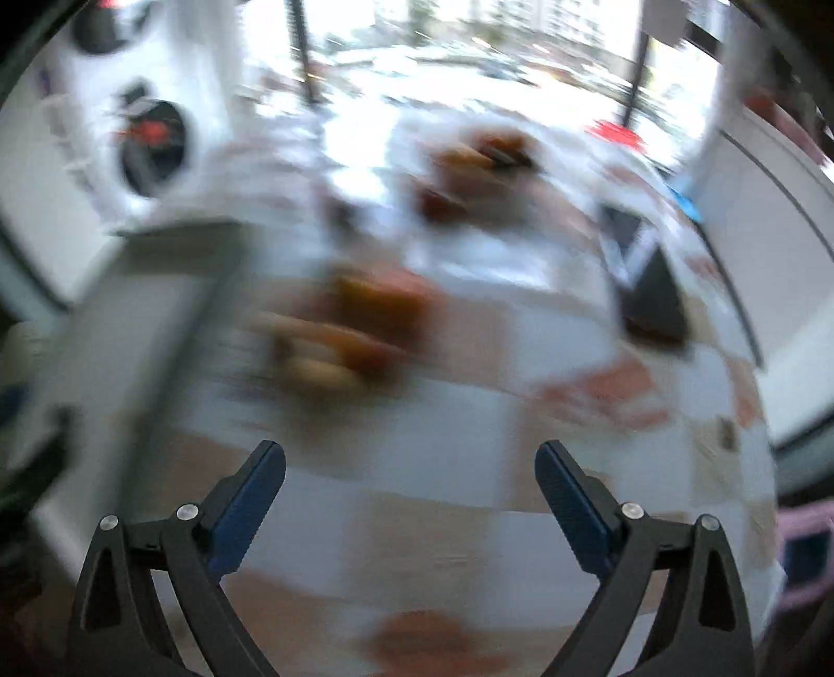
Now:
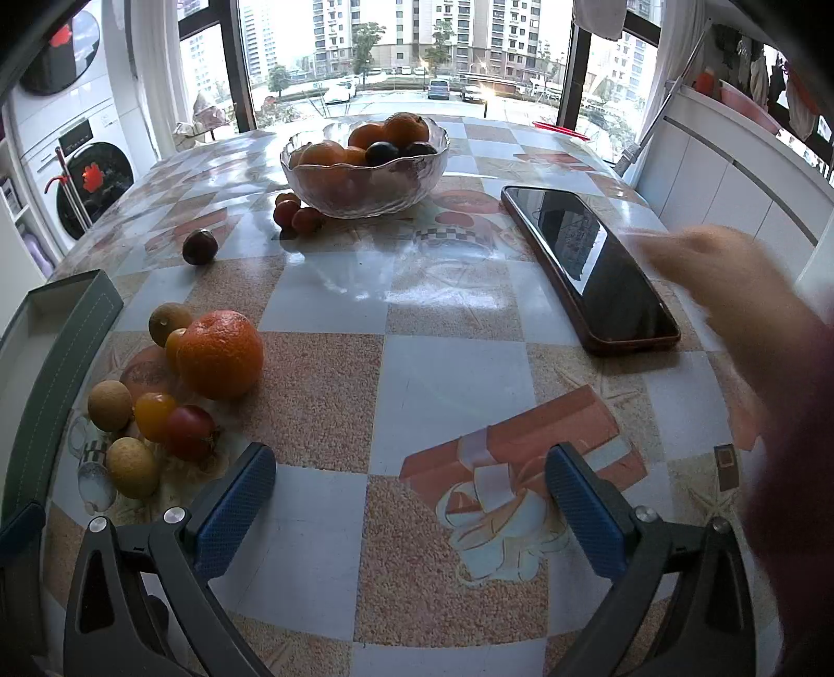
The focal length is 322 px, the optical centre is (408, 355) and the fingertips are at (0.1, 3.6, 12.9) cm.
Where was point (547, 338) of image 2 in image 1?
[611, 321]
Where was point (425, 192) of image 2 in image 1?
[520, 192]
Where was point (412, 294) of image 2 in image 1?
[518, 276]
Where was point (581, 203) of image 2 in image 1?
[640, 219]
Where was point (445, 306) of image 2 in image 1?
[542, 287]
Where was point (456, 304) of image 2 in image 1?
[550, 287]
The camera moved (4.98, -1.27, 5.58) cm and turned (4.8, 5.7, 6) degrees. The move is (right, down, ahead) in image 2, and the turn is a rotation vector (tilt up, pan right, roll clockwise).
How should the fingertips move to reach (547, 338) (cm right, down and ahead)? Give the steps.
In image 1: (611, 321)
Lens distortion: too large to triangulate
Estimated depth ≈ 14.5 cm
Right of the camera ≈ 6.7 cm
Down from the camera ≈ -0.8 cm
Offset = (right, down, depth) − fingertips = (6.7, -0.8, 14.5) − (0.1, 3.6, 12.9) = (6.6, -4.4, 1.6) cm
Would closing now pinch that exact spot? no
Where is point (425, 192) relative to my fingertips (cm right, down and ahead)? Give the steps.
In image 1: (520, 192)
Lens distortion: too large to triangulate
Estimated depth ≈ 20.1 cm
Right of the camera ≈ 1.1 cm
Down from the camera ≈ -11.3 cm
Offset = (right, down, depth) − fingertips = (1.1, -11.3, 20.1) − (0.1, 3.6, 12.9) = (1.0, -14.9, 7.2) cm
Would closing now pinch that exact spot? no
